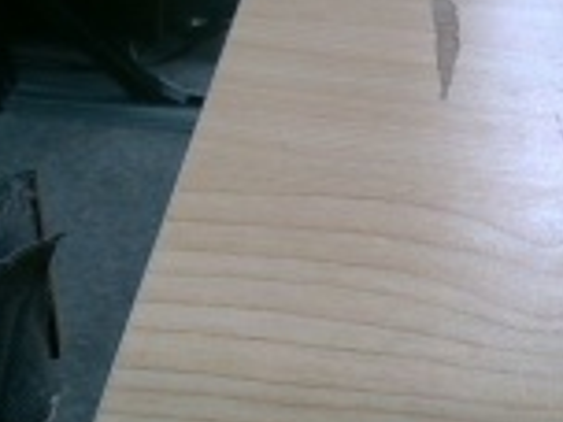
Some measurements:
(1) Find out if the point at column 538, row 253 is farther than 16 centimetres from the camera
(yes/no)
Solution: yes
